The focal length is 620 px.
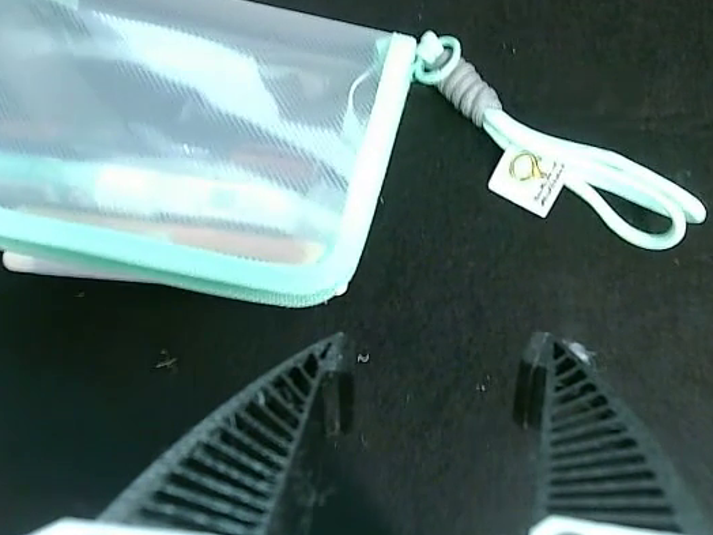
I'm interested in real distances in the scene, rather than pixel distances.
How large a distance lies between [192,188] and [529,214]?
0.14m

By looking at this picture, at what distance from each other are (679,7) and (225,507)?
0.962ft

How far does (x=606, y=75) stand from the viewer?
27.4 cm

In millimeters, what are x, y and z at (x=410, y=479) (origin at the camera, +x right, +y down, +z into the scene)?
(22, 86, 250)

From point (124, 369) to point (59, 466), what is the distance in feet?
0.15

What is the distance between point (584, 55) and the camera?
276 millimetres

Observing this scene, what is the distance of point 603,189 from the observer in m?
0.27

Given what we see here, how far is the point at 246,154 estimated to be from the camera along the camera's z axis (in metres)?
0.25

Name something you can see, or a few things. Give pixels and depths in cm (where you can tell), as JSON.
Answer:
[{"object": "zip puller", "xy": [433, 52], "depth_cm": 26.9}, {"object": "pale green pen", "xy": [106, 185]}]

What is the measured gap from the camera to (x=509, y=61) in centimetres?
27.7

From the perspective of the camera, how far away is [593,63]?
0.902 ft

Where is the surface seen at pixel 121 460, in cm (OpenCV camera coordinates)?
(-9.6, 7.9, 25.8)

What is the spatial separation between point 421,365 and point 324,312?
0.05 m

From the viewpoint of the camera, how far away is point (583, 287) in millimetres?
258

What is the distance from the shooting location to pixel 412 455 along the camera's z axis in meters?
0.25
